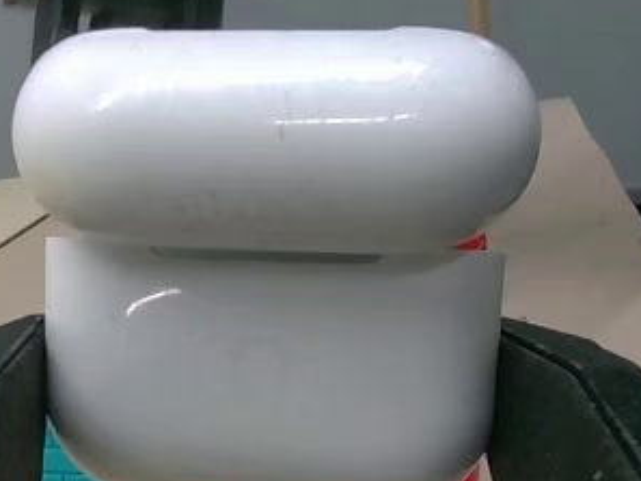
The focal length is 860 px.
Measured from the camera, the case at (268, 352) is 8.7 centimetres away.
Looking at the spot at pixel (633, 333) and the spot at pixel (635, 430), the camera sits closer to the spot at pixel (635, 430).
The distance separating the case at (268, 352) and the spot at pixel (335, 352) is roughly 0.7 centimetres.
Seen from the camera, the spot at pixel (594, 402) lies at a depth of 7.8 centimetres.
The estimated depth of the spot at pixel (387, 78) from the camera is 7.9 centimetres.
